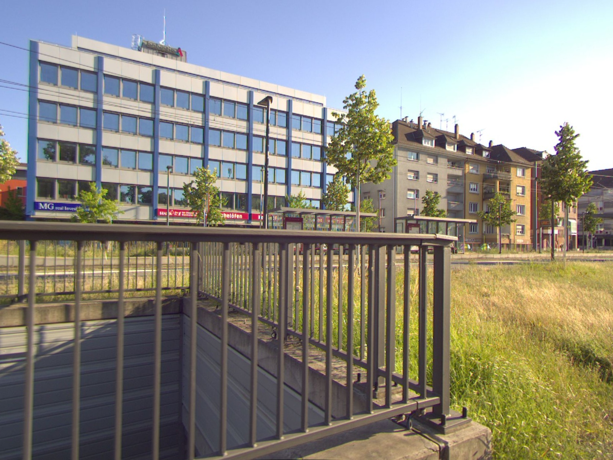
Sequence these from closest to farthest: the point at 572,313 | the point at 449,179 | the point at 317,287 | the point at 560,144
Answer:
the point at 317,287 < the point at 572,313 < the point at 560,144 < the point at 449,179

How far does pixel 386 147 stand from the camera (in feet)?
31.9

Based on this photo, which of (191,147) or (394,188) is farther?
(394,188)

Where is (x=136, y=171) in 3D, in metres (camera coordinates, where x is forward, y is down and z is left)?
(36.87, -5.57, 16.84)

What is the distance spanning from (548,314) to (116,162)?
3812 cm

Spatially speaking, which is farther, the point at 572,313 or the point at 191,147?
the point at 191,147

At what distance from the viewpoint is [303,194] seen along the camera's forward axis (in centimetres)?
4111

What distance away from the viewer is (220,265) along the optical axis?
511 centimetres

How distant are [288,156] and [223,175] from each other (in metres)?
8.51

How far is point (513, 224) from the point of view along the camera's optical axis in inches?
2648

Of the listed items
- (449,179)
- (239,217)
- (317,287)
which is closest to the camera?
(317,287)

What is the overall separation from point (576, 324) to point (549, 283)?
5451 mm

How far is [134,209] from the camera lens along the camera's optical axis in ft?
121

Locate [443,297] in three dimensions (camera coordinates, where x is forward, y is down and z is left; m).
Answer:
(7.56, 1.30, -2.71)

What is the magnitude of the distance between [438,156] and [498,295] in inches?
2237

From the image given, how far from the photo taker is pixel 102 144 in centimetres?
3555

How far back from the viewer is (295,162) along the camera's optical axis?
46.4 metres

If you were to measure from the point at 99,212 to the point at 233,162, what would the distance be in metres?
15.7

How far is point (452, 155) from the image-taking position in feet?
206

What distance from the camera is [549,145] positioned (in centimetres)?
1548

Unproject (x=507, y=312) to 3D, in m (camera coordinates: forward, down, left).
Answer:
(7.08, 1.47, -3.72)

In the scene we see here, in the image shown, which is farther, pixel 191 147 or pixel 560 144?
pixel 191 147

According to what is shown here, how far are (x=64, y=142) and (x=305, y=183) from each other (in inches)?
1023
